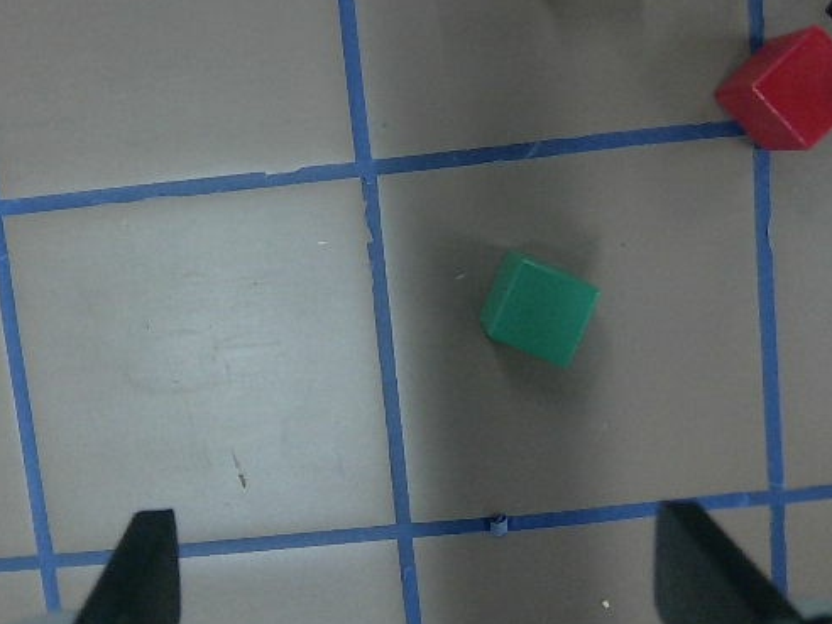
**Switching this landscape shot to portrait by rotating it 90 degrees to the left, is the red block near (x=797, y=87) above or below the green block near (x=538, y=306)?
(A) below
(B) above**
(B) above

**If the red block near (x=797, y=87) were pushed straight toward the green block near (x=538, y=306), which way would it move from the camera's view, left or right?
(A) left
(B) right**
(A) left

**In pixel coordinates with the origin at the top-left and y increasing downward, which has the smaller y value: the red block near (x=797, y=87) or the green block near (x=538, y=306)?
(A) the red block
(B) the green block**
(A) the red block

